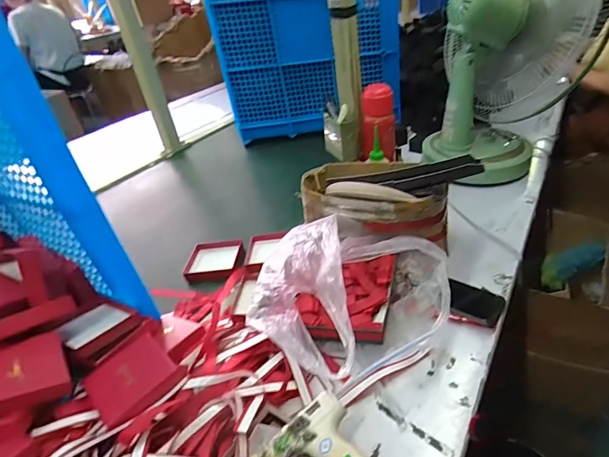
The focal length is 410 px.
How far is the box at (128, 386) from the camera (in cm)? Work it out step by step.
Edge pixels: (94, 408), (168, 354)
Real size ≈ 11.3 cm
Apparent size = sqrt((168 - 94)^2 + (408 - 354)^2) = 92 px
Distance = focal length * real size / apparent size = 410 * 11.3 / 92 = 50.4 cm
